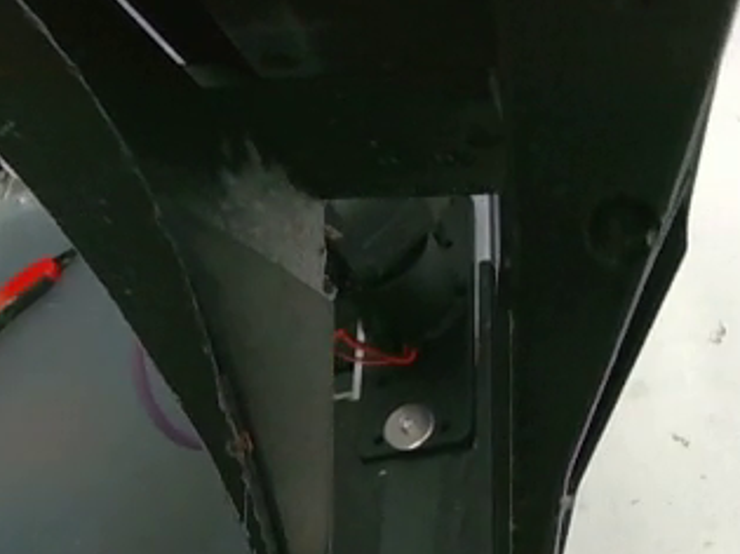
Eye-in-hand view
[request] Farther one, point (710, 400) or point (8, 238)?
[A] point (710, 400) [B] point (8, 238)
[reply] B
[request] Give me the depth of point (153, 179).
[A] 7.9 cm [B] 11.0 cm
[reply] B
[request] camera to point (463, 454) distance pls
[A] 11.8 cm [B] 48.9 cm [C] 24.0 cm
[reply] B
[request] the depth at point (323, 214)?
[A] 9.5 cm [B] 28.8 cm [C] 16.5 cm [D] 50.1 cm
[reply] C
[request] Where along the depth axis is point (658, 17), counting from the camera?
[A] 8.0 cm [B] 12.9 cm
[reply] A
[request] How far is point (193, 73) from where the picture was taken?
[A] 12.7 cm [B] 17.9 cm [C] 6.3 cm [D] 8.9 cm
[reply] A
